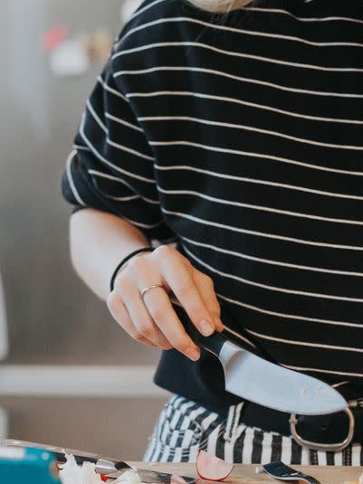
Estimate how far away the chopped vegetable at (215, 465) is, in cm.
95.8
